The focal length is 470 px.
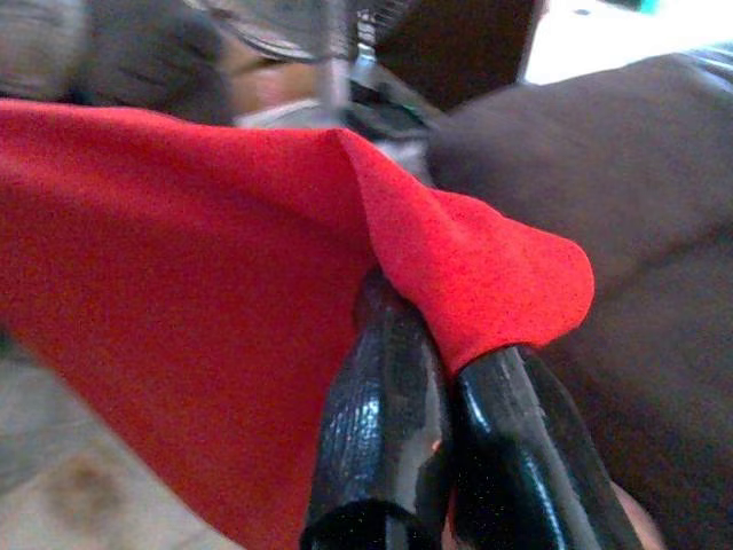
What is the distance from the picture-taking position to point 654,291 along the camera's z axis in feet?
1.722

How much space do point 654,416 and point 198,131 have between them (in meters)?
0.507

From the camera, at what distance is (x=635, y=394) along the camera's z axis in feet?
1.529

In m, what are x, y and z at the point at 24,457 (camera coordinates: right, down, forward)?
(-0.663, 0.378, 0.893)

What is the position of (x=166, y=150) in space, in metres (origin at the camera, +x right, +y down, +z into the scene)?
(-0.048, -0.027, 0.111)

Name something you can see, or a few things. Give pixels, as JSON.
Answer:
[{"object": "red cloth", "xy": [206, 264]}]

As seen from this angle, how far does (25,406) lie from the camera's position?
3.148 feet

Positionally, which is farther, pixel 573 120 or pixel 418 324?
pixel 573 120

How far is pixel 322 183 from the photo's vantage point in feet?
0.304

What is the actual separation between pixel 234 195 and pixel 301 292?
0.088ft

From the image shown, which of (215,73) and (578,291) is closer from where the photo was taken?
(578,291)

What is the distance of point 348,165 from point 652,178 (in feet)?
1.879

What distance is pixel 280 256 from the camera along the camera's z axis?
105 mm

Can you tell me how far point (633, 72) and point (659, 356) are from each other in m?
0.387

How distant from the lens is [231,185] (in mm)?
104

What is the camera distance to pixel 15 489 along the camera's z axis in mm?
859

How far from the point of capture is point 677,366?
46.8 centimetres

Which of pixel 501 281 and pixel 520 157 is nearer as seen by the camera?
pixel 501 281
